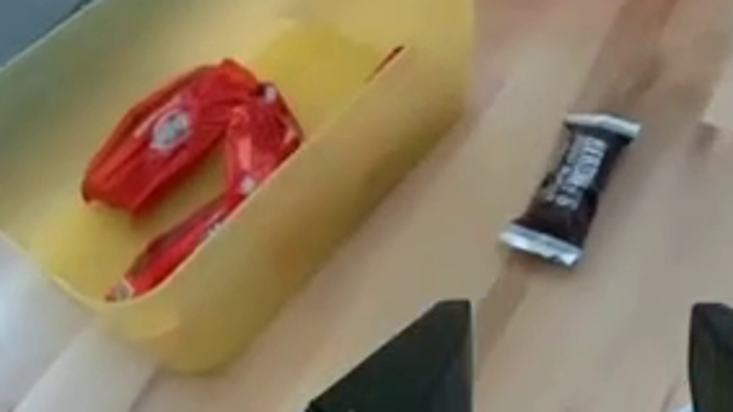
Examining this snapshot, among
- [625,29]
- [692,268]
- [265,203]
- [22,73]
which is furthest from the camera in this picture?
[625,29]

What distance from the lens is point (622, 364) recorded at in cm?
28.5

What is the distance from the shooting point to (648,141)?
33.9 cm

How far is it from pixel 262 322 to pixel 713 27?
241mm

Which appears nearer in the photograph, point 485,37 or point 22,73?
point 22,73

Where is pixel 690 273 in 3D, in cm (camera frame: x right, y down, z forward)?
(12.1, 2.5, 30.0)

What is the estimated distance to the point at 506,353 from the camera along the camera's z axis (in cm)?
29.6

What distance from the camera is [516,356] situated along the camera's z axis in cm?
29.5

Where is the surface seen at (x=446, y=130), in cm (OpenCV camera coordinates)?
(3.6, -3.3, 36.3)

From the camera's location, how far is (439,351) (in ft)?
0.292

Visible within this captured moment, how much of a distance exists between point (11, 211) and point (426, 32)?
179 millimetres

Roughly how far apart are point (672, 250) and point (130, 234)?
21.5 cm

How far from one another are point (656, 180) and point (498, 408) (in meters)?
0.115

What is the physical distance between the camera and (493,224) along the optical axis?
330mm

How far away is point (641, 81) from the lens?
35.9 cm

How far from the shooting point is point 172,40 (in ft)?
1.260

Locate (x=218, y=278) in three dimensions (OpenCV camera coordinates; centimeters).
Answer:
(-4.6, 2.3, 28.3)

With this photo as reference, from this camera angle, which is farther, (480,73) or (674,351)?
(480,73)

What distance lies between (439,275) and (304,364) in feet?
0.193

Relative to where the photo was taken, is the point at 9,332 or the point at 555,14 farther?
the point at 555,14

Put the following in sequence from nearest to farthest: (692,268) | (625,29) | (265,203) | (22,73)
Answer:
(265,203), (692,268), (22,73), (625,29)

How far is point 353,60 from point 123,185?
4.57 inches

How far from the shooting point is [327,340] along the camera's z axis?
12.36 inches
